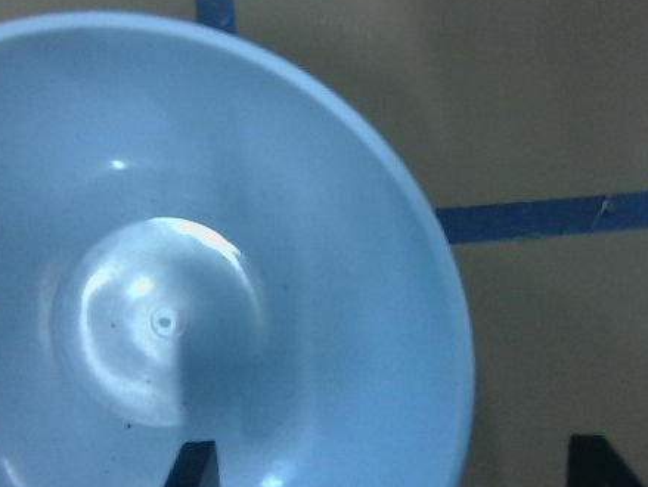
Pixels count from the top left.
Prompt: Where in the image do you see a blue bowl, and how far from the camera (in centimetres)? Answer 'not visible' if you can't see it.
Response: (158,306), 17.7 centimetres

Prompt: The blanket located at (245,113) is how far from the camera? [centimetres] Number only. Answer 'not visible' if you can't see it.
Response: not visible

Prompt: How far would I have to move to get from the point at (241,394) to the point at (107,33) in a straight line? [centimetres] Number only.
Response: 9.6

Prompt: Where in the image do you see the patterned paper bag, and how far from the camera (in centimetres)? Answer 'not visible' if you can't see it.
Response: not visible

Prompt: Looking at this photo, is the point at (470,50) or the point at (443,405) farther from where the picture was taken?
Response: point at (470,50)

